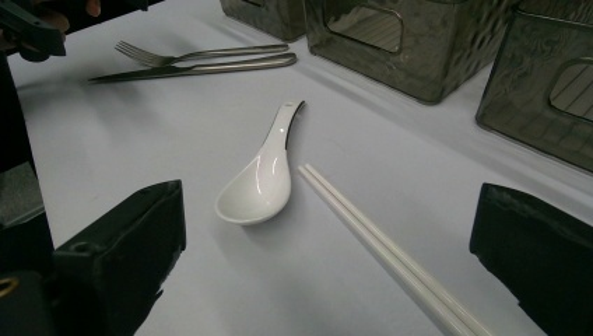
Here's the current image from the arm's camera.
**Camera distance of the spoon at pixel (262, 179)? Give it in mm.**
Around 204 millimeters.

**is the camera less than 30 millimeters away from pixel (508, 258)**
no

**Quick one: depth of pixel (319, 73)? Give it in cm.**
Roughly 28.5 centimeters from the viewpoint.

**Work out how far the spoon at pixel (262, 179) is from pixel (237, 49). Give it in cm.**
I get 19.7 centimeters.

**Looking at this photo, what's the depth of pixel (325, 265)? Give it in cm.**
16.0 centimeters.

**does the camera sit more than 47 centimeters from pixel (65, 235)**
no

